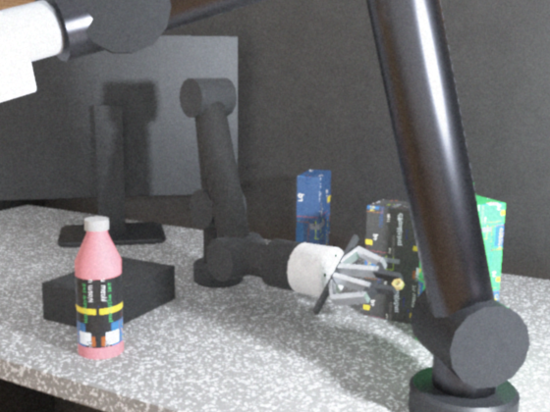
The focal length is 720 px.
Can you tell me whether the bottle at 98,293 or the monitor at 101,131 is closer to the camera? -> The bottle is nearer.
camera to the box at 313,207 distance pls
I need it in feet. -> I'd say 4.2 feet.
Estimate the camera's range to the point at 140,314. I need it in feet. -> Somewhere near 3.5 feet.
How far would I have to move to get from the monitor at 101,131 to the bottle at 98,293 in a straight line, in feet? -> Somewhere around 2.1 feet.
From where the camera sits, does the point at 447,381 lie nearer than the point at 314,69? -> yes
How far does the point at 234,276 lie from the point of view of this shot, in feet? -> Looks like 3.5 feet.
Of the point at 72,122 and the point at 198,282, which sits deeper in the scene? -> I'd go with the point at 72,122.
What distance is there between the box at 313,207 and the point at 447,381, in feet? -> Looks like 1.9 feet.
